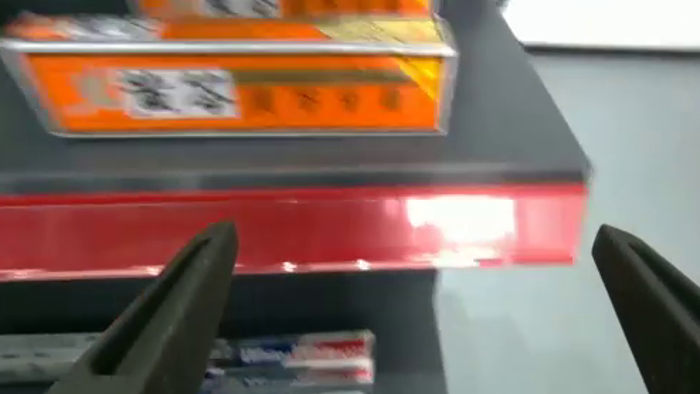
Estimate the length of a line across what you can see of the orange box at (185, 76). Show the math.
Actual span ≈ 20.0 cm
Endpoints: (14, 76), (453, 78)
Apparent span = sqrt((453 - 14)^2 + (78 - 76)^2) = 439 px
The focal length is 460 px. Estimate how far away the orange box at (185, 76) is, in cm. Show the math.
Depth = focal length * actual span / apparent span = 460 * 20.0 / 439 = 21.0 cm
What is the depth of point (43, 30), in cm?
20.6
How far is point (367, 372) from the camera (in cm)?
57.2
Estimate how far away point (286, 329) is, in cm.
62.1
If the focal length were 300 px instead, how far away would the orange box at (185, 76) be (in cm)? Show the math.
Depth = focal length * actual span / apparent span = 300 * 20.0 / 439 = 13.7 cm
